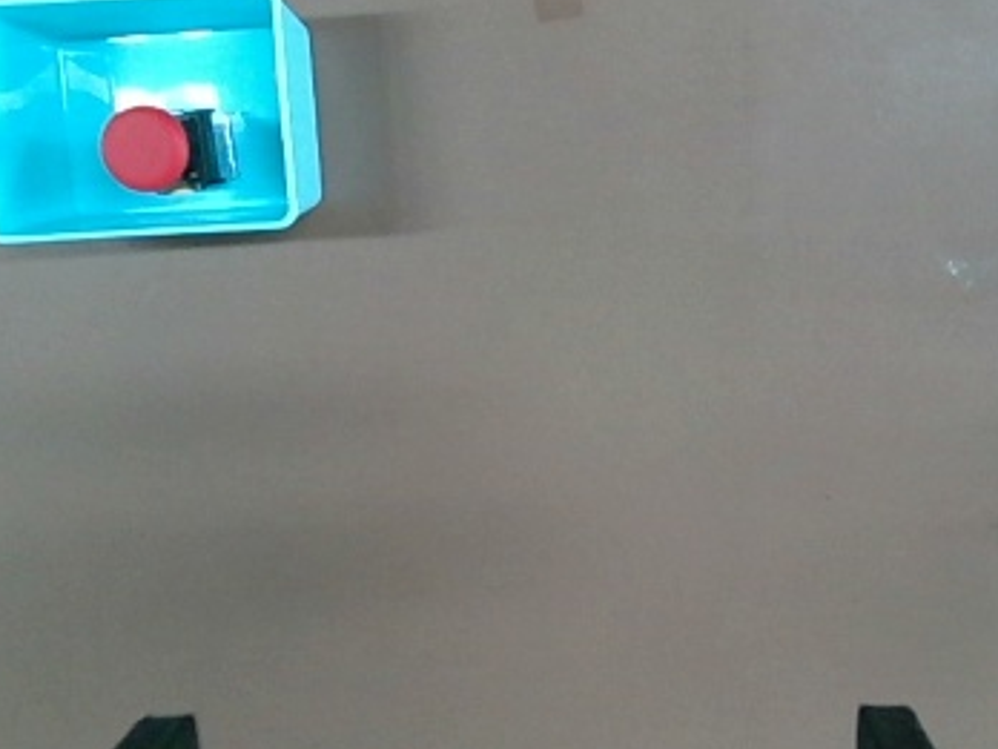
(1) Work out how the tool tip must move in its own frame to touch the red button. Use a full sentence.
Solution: The fingertips will meet the red button after a gripper-frame move of 19.7 cm left, 10.9 cm up and 33.9 cm forward.
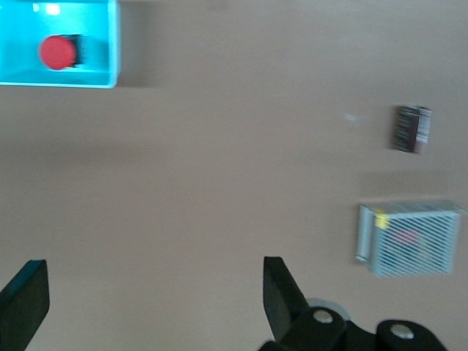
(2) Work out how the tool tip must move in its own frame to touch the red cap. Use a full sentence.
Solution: The fingertips will meet the red cap after a gripper-frame move of 12.9 cm left, 12.7 cm up and 25.8 cm forward.
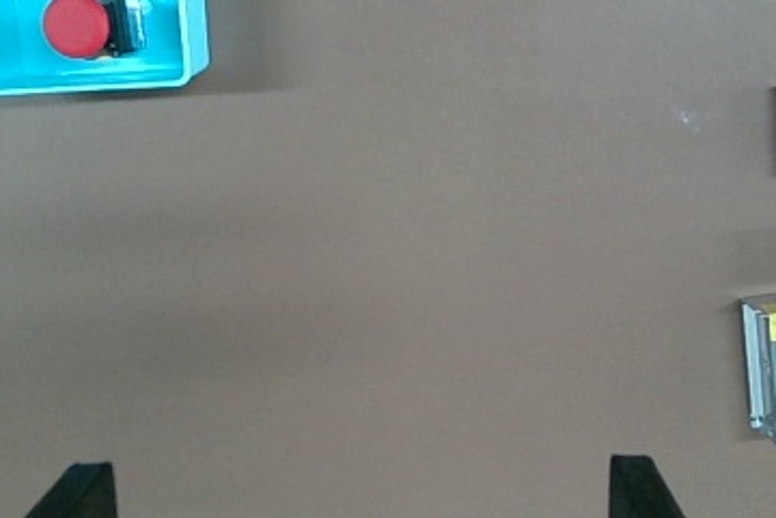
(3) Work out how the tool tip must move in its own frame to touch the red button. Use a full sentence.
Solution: The fingertips will meet the red button after a gripper-frame move of 19.3 cm left, 11.8 cm up and 33.7 cm forward.
